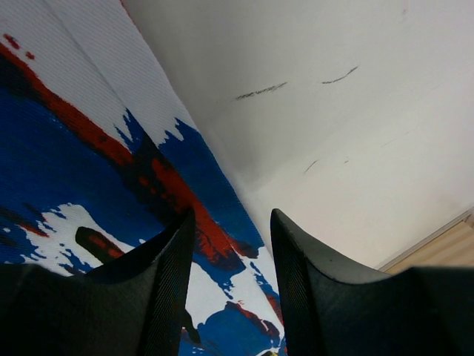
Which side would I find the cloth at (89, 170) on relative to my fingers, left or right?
Left.
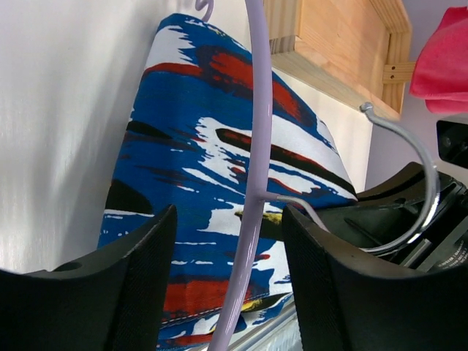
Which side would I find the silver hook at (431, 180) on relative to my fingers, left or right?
Right.
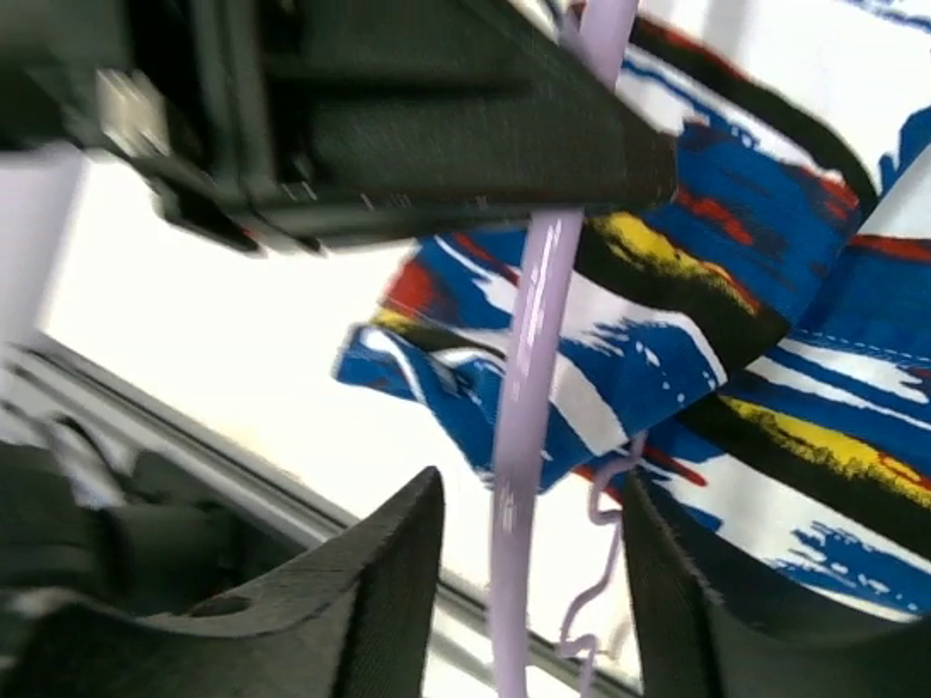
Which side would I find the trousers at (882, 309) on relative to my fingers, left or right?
Right.
